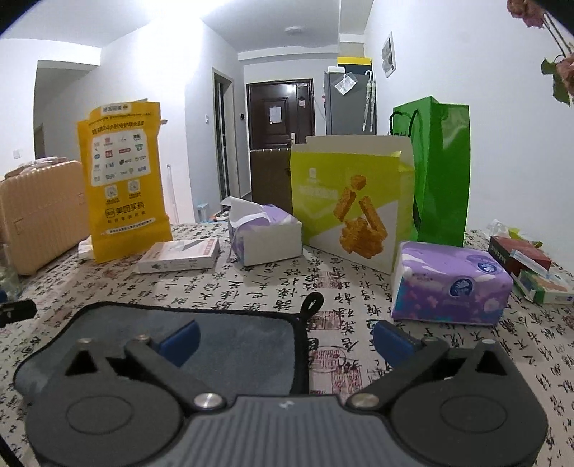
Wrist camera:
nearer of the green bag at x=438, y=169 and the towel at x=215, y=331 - The towel.
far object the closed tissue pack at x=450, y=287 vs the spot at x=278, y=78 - The spot at x=278, y=78.
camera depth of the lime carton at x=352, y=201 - 37.1 cm.
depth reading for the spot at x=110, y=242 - 43.8 cm.
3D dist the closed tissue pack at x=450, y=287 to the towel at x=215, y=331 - 23.8 cm.
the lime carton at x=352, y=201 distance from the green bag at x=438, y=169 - 14.8 cm.
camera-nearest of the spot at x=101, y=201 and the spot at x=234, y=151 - The spot at x=101, y=201.
